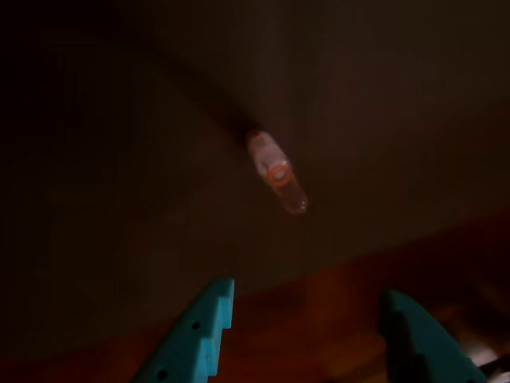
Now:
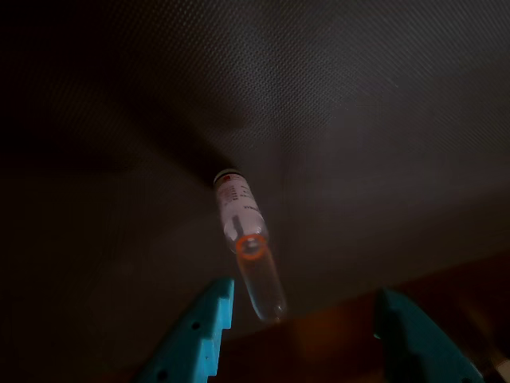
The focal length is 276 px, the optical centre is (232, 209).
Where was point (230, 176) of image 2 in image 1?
moved
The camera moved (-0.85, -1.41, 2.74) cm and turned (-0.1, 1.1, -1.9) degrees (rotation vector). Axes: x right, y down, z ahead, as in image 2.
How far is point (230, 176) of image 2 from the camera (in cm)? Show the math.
Match in image 1: it moved, so can't triangulate
Depth by eye: about 13.7 cm
